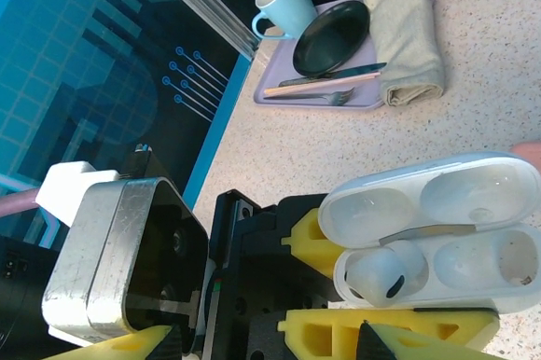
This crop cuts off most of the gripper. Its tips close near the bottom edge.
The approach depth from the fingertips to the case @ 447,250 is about 0.8 inches.
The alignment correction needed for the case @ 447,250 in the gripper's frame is 2.1 inches right and 0.6 inches up.
